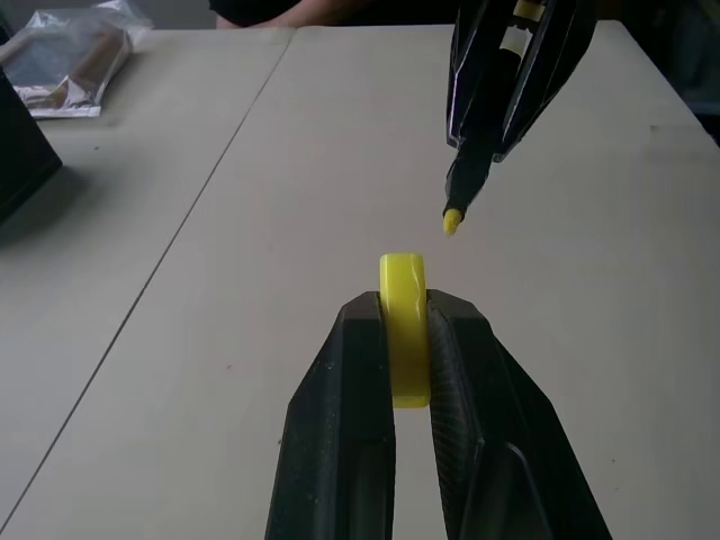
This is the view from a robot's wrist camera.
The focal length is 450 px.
The surface at <201, 357> sits 24.4 centimeters from the camera.
The cap at pixel <404, 326> sits 9.0 centimeters from the camera.
The surface at <146, 45> sits 55.6 centimeters from the camera.
The surface at <71, 45> sits 48.4 centimeters from the camera.
